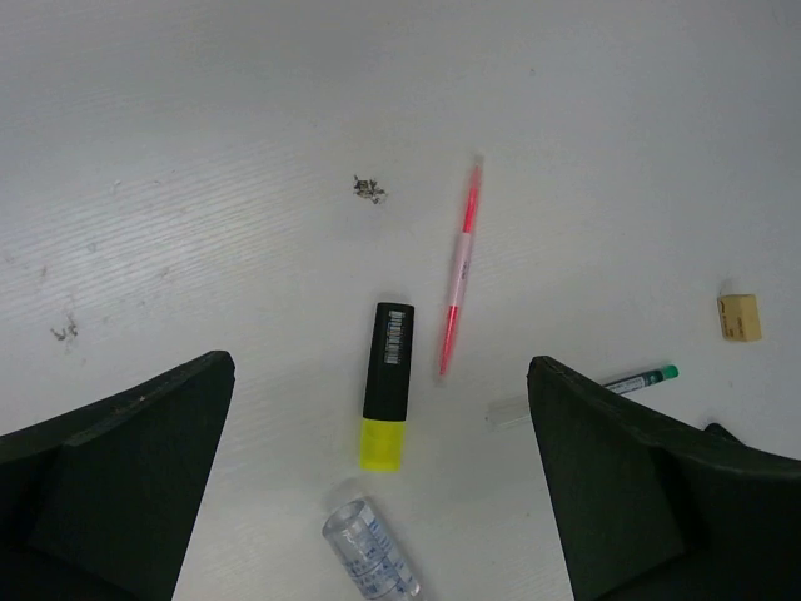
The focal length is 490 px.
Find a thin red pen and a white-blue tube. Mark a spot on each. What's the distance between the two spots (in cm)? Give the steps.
Thin red pen: pixel (458, 269), depth ≈ 31.7 cm
White-blue tube: pixel (369, 551), depth ≈ 28.9 cm
Difference across the image ≈ 17.8 cm
Depth difference = 31.7 - 28.9 = 2.8 cm
Distance = √(difference across the image² + depth difference²) = √(17.8² + 2.8²) = 18.0 cm
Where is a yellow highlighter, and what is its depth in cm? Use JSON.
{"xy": [386, 382], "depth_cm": 30.2}
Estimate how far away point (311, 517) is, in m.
0.31
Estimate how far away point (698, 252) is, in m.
0.35
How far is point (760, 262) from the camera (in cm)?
36.2
